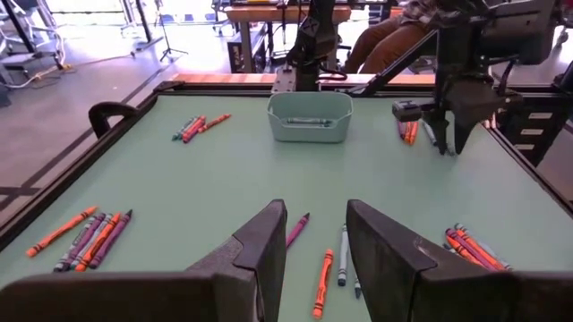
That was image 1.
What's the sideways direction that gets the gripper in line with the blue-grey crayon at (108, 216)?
Left
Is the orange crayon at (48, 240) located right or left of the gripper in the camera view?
Left
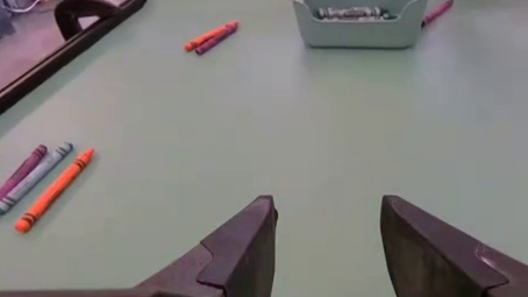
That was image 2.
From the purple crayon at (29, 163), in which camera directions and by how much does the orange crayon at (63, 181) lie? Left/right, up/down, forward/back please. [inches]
Right 1.6 inches, down 0.5 inches, back 0.8 inches
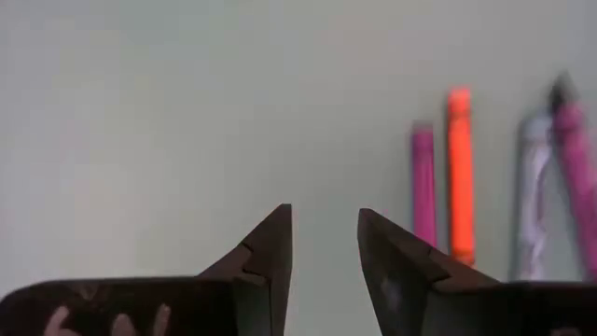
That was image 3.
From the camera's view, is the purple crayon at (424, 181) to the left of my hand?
No
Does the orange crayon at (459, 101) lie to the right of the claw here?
Yes
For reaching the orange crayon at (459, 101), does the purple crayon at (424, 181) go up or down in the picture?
Up
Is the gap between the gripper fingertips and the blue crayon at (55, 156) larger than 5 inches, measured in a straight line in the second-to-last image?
Yes
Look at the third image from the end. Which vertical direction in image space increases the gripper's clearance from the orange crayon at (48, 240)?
Up
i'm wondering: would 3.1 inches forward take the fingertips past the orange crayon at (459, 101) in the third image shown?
Yes
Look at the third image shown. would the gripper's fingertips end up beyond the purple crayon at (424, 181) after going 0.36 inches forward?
No
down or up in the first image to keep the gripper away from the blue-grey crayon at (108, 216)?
Up
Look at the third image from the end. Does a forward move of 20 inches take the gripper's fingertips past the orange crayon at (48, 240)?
Yes
